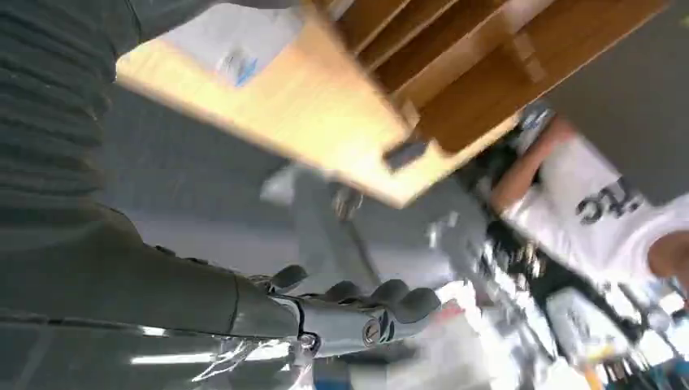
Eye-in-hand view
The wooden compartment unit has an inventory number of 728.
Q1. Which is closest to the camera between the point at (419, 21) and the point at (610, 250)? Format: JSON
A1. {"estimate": "point at (419, 21)"}

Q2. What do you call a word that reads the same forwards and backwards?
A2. A palindrome

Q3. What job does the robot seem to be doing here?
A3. Possibly reaching around a table; it's unclear

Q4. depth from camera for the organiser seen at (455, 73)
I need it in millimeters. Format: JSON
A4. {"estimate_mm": 322}

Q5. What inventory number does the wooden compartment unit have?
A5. Its inventory number is 728.

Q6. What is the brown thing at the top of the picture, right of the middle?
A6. It is a wooden organiser with several open compartments.

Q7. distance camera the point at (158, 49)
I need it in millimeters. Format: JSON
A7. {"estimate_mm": 266}

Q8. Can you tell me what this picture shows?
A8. A tilted, blurry view past a grey robotic hand shows a wooden compartment unit on a light tabletop, with a person in a white T-shirt and a cluttered room beyond.

